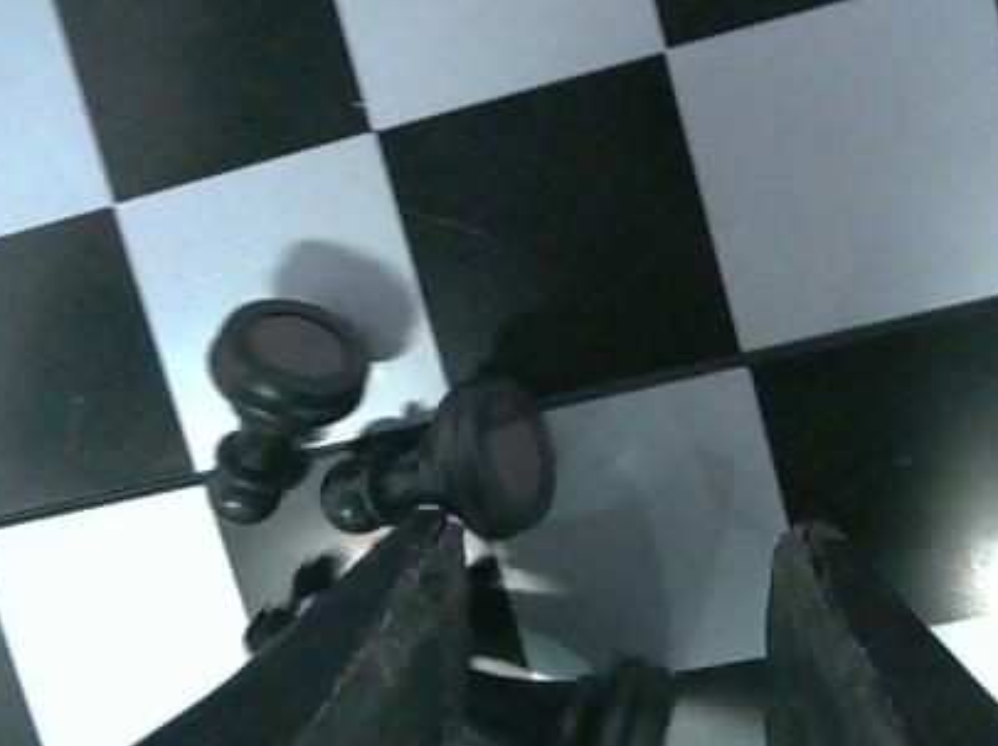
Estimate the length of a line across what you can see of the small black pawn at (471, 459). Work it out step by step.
Physical size ≈ 2.2 cm
Edge pixels: (346, 459), (553, 459)
Size in pixels = 553 − 346 = 207 px
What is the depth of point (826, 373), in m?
0.10
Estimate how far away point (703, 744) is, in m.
0.10
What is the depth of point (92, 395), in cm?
11.0
